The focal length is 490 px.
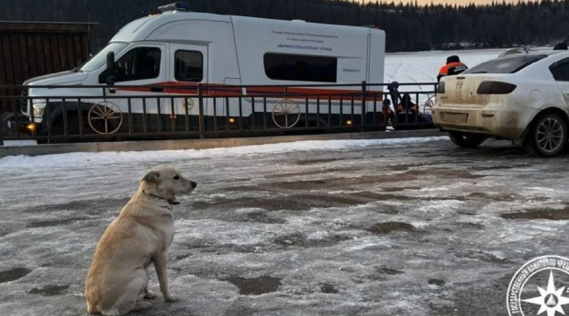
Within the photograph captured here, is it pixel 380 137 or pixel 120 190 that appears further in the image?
pixel 380 137

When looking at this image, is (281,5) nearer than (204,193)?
No

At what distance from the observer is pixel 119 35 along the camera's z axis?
39.3ft

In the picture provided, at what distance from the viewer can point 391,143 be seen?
10.8 metres

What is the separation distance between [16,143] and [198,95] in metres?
3.75

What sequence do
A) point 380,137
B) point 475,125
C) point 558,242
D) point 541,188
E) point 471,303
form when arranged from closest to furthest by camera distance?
point 471,303
point 558,242
point 541,188
point 475,125
point 380,137

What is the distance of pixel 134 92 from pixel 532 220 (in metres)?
8.79

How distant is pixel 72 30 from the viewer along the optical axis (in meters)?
15.8

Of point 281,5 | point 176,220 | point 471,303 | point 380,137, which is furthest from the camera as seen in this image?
point 281,5

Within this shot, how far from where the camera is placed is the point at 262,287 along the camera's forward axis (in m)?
3.35

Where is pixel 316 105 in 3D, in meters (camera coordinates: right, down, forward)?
(0.80, -1.32, 12.19)

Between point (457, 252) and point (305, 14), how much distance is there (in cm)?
5407

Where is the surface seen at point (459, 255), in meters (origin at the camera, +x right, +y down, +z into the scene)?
(1.38, 0.77, 3.86)

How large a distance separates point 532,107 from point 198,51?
7.25 m

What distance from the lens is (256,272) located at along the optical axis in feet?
11.8

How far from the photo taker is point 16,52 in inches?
603

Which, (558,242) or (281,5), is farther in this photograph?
(281,5)

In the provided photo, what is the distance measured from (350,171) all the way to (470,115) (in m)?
2.48

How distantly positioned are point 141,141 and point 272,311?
7.42 metres

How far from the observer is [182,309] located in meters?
3.06

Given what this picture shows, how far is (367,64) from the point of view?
13.4 m

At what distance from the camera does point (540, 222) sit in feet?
15.1

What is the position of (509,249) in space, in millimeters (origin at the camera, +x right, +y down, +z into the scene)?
(1803, 738, 3922)
